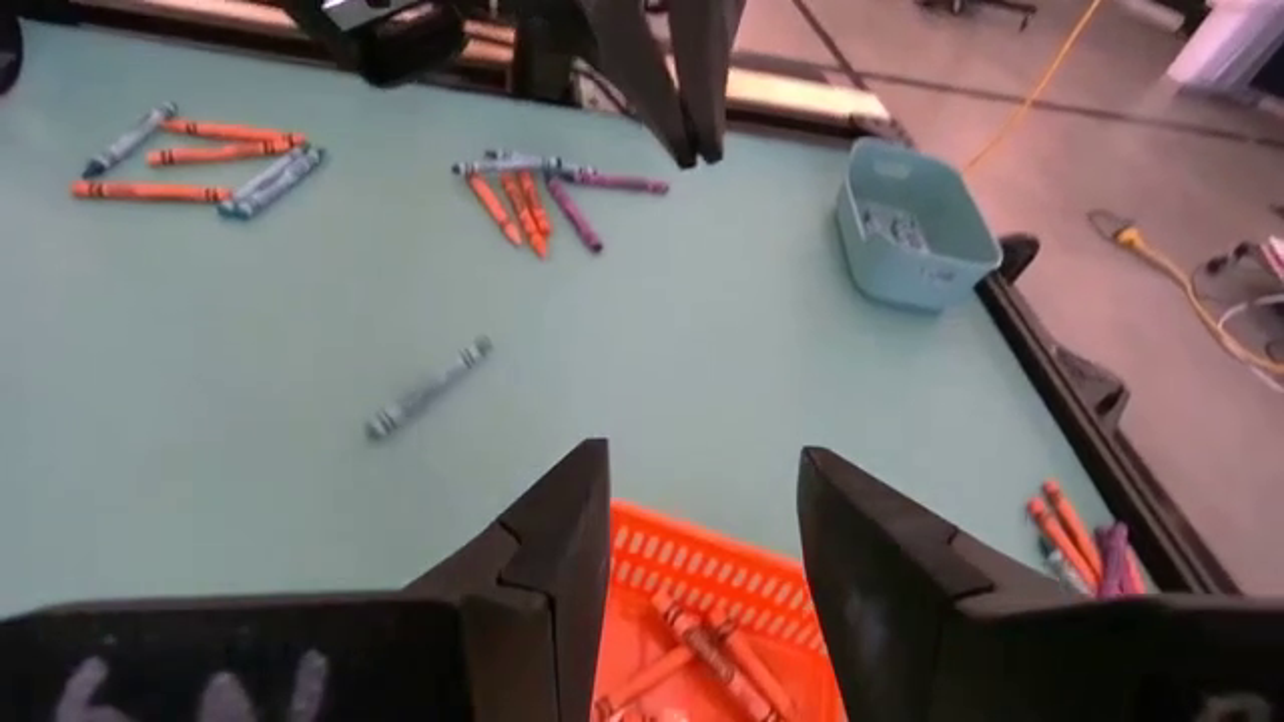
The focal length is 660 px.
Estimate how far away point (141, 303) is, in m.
0.35
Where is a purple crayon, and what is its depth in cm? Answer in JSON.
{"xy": [558, 193], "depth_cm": 50.0}
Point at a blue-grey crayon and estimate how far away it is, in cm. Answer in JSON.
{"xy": [412, 404], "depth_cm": 35.3}
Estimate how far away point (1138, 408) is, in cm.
188.1
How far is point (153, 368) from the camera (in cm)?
33.1
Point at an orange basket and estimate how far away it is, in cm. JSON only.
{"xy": [675, 560], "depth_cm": 29.0}
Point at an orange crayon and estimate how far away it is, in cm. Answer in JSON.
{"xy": [123, 191], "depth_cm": 39.9}
